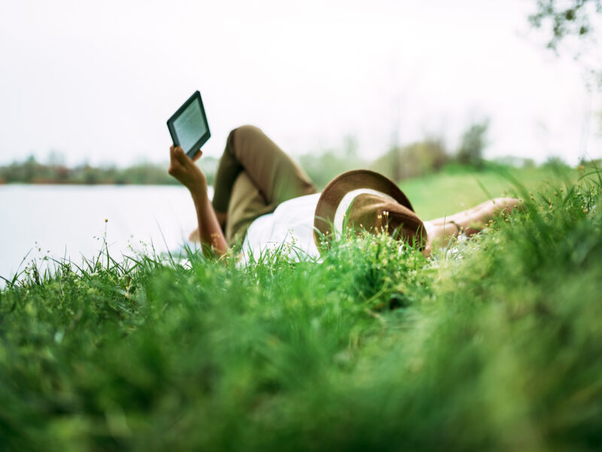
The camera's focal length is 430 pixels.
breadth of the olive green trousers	39 cm
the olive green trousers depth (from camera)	154 cm
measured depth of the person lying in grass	125 cm
